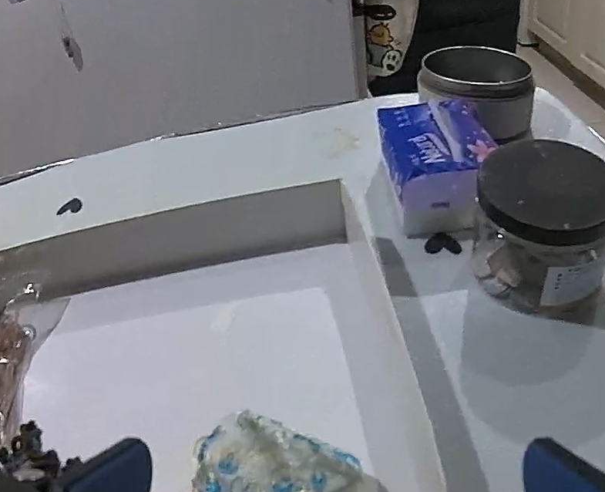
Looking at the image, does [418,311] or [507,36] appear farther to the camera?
[507,36]

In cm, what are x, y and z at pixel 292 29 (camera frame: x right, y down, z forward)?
(-2.6, -45.7, 114.9)

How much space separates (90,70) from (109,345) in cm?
93.0

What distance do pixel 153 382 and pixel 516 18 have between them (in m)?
1.25

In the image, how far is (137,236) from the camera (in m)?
0.42

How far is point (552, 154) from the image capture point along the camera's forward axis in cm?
35.6

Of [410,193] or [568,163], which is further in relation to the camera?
[410,193]

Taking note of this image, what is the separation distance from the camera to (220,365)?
1.168 feet

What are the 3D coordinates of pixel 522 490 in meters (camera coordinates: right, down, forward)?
(0.114, 0.126, 0.263)

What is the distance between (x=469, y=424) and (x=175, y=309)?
8.53 inches

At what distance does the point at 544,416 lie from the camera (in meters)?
0.30

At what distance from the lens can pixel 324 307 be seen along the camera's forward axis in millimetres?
382

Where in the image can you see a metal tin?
(477, 83)

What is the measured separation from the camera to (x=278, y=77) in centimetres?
121.1

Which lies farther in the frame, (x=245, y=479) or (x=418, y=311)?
(x=418, y=311)

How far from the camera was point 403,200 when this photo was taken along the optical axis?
411 millimetres

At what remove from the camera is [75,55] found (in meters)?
1.10

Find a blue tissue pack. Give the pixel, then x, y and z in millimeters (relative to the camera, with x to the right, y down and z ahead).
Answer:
(431,160), at (92, -62, 402)

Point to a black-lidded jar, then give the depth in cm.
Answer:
(550, 230), 30.8 cm

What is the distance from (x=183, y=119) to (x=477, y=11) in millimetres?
714
